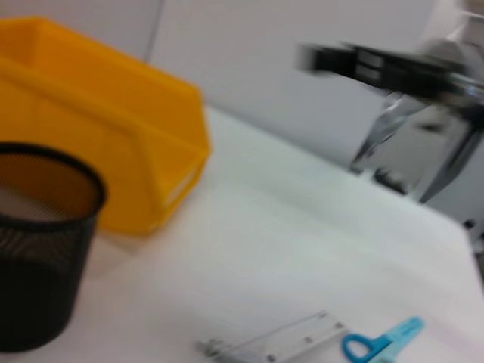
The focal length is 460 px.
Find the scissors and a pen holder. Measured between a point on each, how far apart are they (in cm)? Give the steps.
Scissors: pixel (382, 342), depth ≈ 41.1 cm
Pen holder: pixel (38, 242), depth ≈ 24.4 cm
Offset in the image plane ≈ 25.8 cm
Depth offset = 41.1 - 24.4 = 16.7 cm
Distance = sqrt(offset in the image plane^2 + depth offset^2) = sqrt(25.8^2 + 16.7^2) = 30.7 cm
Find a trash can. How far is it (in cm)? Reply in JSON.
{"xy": [38, 287], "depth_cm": 26.4}
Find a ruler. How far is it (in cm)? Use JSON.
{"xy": [287, 341], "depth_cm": 37.6}
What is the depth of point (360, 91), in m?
0.750
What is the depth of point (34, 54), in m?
0.474
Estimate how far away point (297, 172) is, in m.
0.693
